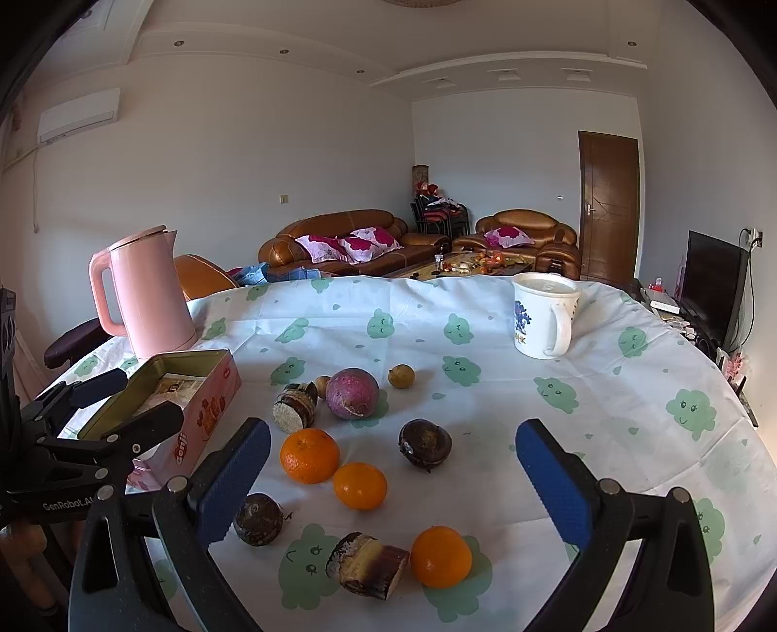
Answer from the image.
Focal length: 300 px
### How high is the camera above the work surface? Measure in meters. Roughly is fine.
0.20 m

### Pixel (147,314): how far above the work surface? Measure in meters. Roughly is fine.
0.09 m

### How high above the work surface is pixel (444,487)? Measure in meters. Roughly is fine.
0.00 m

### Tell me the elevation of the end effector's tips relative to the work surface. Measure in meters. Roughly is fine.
0.11 m

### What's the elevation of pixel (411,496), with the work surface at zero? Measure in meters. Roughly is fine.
0.00 m

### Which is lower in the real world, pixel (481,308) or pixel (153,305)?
pixel (481,308)

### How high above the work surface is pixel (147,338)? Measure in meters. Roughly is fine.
0.05 m

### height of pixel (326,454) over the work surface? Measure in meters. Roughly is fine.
0.03 m

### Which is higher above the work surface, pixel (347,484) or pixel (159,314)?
pixel (159,314)

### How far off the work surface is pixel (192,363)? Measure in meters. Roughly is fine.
0.03 m

